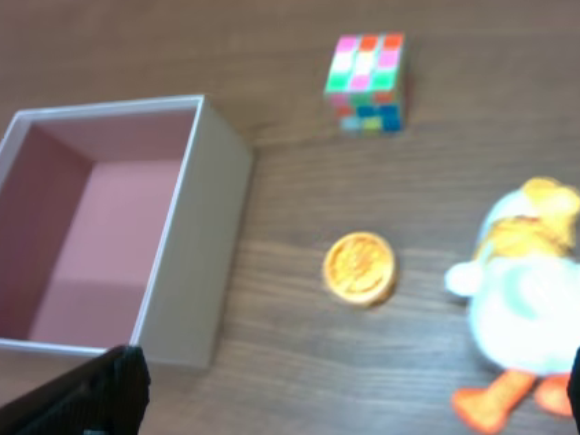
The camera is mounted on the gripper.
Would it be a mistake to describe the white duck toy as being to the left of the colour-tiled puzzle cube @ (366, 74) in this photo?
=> yes
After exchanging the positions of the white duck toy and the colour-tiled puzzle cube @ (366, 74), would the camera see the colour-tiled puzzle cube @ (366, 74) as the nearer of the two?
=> yes
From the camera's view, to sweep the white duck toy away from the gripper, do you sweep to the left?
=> no
